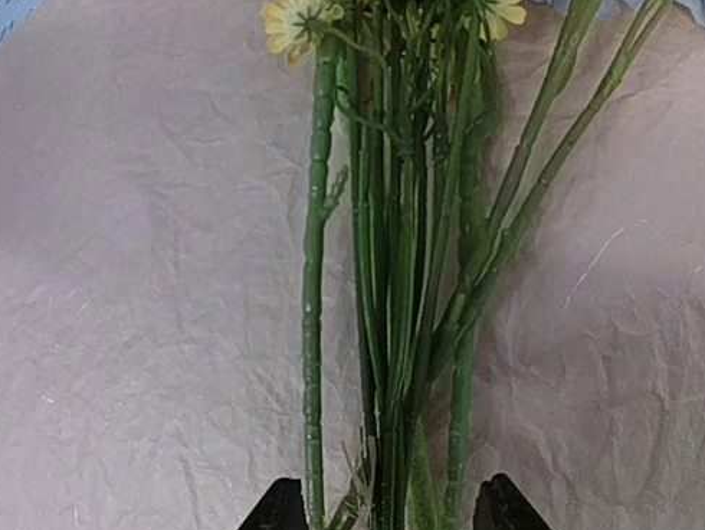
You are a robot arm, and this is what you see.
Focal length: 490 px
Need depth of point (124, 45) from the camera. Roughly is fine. I'd estimate 18 centimeters.
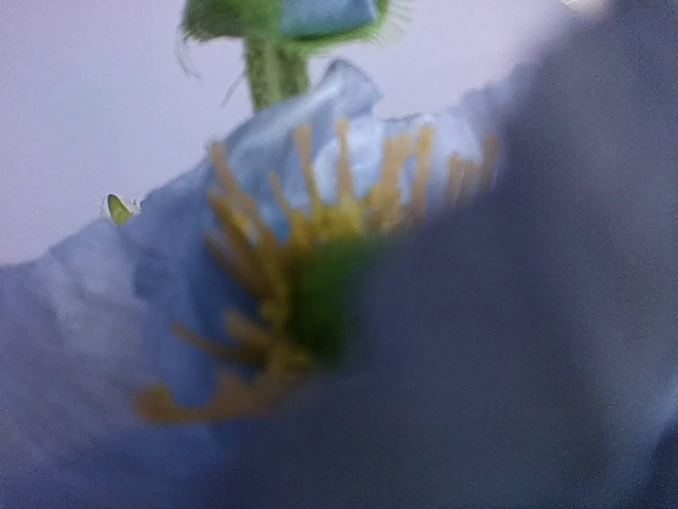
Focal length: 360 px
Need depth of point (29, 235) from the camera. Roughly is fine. I'd estimate 32 centimeters.
